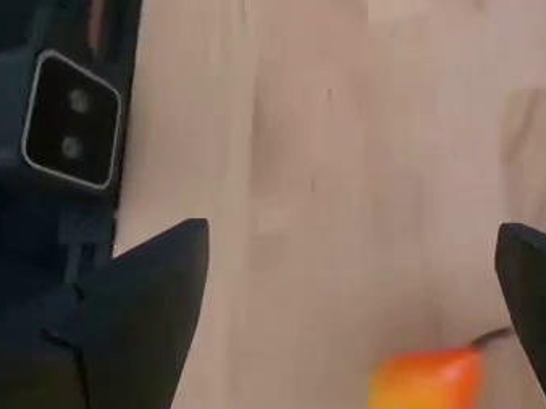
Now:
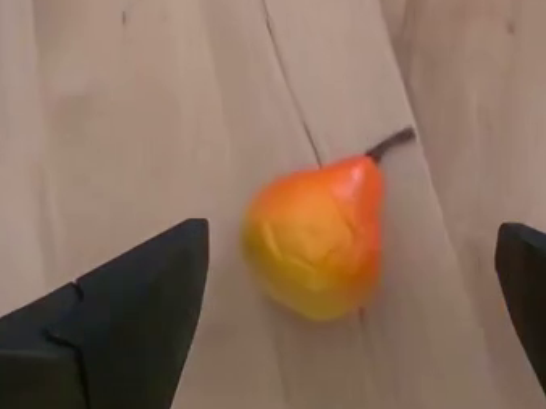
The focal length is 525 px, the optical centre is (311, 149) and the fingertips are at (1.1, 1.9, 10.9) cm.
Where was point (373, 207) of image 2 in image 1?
[468, 399]
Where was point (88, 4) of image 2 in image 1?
[289, 167]
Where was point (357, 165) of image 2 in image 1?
[462, 358]
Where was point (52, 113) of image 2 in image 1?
[252, 247]
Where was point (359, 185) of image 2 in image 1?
[459, 379]
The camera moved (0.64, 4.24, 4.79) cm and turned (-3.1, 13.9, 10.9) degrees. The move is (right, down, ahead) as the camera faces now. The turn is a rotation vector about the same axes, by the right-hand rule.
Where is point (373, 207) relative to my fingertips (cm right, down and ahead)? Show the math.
In image 1: (468, 399)
Lens distortion: small
Without the rotation = (468, 399) rotated by (3.1, -13.9, -10.9) degrees = (373, 334)
Disparity in y = 334 - 207 = 127 px
Pixels from centre = 334 - 149 = 185 px
Depth = (focal length × move down - pixels from centre × move ahead) / disparity = (525 × 4.24 - 185 × 4.79) / 127 = (2226 - 886.15) / 127 = 1339.85 / 127 = 10.5 cm
Right of the camera = (x - centre x) × depth / focal length = (373 - 311) × 10.5 / 525 = 1.2 cm
Down from the camera = (y - centre y) × depth / focal length = (207 - 149) × 10.5 / 525 = 1.2 cm
Offset = (right, down, depth) - fingertips = (1.2, 1.2, 10.5) - (1.1, 1.9, 10.9) = (0.1, -0.7, -0.4) cm
Between the fingers? yes
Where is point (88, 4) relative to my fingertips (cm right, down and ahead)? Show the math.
In image 1: (289, 167)
Lens distortion: small
Without the rotation = (289, 167) rotated by (3.1, -13.9, -10.9) degrees = (160, 155)
Disparity in y = 155 - 4 = 151 px
Pixels from centre = 155 - 149 = 6 px
Depth = (focal length × move down - pixels from centre × move ahead) / disparity = (525 × 4.24 - 6 × 4.79) / 151 = (2226 - 28.74) / 151 = 2197.26 / 151 = 14.6 cm
Right of the camera = (x - centre x) × depth / focal length = (88 - 311) × 14.6 / 525 = -6.2 cm
Down from the camera = (y - centre y) × depth / focal length = (4 - 149) × 14.6 / 525 = -4.0 cm
Offset = (right, down, depth) - fingertips = (-6.2, -4.0, 14.6) - (1.1, 1.9, 10.9) = (-7.3, -5.9, 3.7) cm
Between the fingers? no
